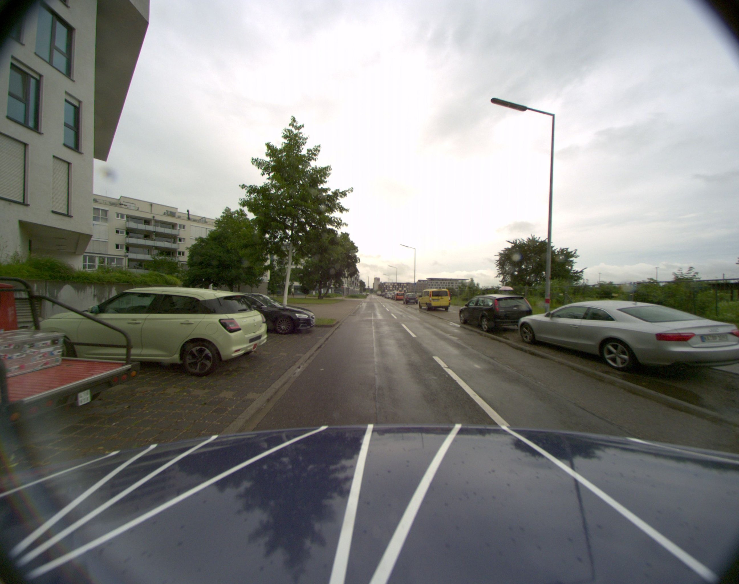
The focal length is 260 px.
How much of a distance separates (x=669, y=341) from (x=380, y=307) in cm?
2185

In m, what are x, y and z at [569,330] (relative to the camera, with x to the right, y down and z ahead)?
(4.96, 0.88, 6.49)

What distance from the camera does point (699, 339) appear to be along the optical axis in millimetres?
4544

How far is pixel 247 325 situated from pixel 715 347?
8441mm

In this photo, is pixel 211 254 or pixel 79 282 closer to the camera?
pixel 79 282

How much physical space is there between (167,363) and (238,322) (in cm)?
124

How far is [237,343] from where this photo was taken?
4655 mm

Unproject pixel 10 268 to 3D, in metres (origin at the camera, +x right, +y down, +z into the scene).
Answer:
(-10.99, -0.81, 7.91)

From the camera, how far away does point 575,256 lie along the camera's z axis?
142 ft

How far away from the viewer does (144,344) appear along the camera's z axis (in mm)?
4368

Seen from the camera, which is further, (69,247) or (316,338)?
(69,247)

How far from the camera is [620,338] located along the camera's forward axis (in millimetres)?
5263

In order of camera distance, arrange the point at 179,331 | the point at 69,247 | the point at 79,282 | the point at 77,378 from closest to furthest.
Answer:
the point at 77,378
the point at 179,331
the point at 79,282
the point at 69,247

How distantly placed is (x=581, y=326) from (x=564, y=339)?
0.50 m

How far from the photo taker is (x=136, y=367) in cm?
438

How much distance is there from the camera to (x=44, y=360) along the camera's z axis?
2995mm

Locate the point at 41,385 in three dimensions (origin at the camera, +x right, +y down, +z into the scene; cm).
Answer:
(-376, 104, 296)

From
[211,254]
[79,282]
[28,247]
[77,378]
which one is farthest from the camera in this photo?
[211,254]

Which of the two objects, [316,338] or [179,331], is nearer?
[179,331]

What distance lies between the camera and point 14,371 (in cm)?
275

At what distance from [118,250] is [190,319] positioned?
58630mm

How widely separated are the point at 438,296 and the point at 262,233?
50.1 feet

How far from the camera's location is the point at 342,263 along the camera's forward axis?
41.2m
